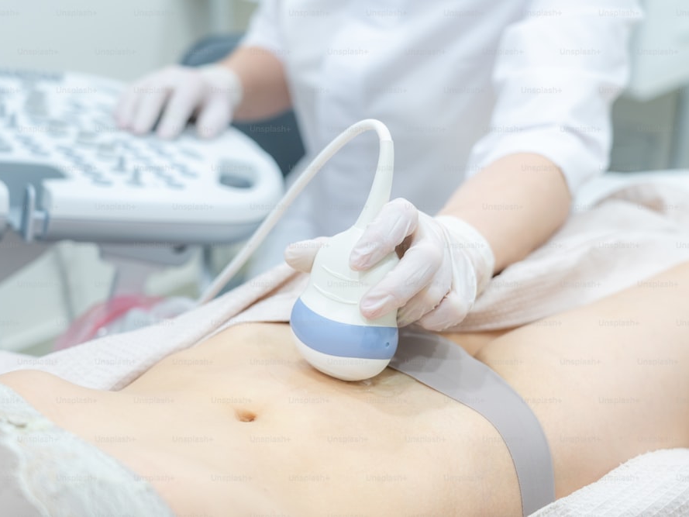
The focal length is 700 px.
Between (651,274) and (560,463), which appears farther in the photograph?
(651,274)

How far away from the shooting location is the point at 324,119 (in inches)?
46.3

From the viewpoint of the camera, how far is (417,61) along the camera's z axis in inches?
43.8

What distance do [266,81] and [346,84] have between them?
11.5 inches

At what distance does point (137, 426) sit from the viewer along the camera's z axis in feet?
1.70

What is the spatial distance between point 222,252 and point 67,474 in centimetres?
196

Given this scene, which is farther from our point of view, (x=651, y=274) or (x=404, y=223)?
(x=651, y=274)

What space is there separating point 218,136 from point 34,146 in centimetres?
29

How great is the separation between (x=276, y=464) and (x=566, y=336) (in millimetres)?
353

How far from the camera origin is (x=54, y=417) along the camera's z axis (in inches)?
19.4

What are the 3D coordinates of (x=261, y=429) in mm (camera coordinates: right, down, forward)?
(-67, 138, 562)

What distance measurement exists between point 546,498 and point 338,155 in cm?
74

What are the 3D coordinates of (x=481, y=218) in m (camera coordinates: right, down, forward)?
(0.16, -0.05, 0.80)

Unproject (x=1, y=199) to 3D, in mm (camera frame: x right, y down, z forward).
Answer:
(-378, -65, 772)

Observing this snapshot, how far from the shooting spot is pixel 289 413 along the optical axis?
58 centimetres

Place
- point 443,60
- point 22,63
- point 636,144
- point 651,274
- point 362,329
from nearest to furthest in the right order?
point 362,329 < point 651,274 < point 443,60 < point 22,63 < point 636,144

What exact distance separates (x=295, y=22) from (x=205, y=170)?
1.22ft

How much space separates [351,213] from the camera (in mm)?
1246

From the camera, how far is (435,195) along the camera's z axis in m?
1.22

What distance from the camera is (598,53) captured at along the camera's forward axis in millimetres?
927

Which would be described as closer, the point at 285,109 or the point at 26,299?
the point at 285,109

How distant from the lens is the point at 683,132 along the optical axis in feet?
7.61

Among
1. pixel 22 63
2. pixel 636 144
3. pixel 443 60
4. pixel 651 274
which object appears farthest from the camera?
pixel 636 144
